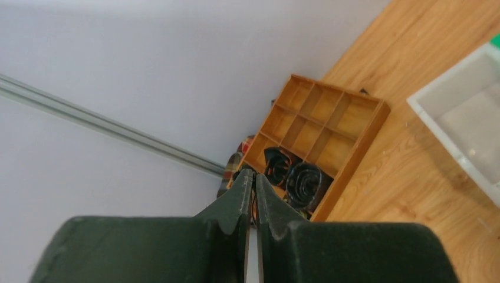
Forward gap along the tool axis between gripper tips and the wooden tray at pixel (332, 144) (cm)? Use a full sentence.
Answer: The forward distance from the fingertips along the gripper's pointing direction to the wooden tray at pixel (332, 144) is 28.3 cm.
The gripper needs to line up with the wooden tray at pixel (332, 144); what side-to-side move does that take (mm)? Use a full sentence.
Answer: To line the gripper up with the wooden tray at pixel (332, 144), it needs to move 167 mm to the right.
